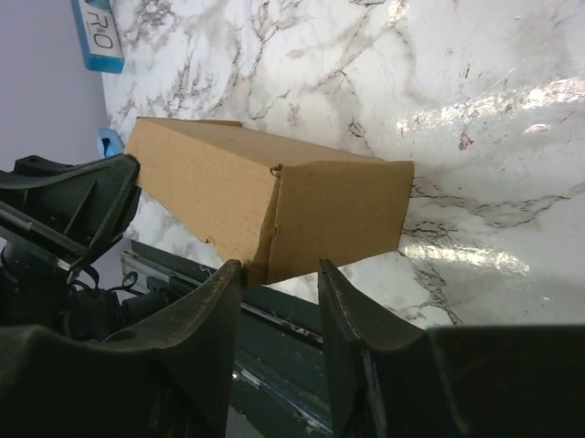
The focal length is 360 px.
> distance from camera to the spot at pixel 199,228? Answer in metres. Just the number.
0.18
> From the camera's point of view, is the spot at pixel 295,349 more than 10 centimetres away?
yes
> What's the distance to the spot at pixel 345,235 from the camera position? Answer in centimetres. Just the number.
17
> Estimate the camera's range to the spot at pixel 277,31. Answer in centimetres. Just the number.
26
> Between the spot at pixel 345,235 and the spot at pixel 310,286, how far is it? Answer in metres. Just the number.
0.11
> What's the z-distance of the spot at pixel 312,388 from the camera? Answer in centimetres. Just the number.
29
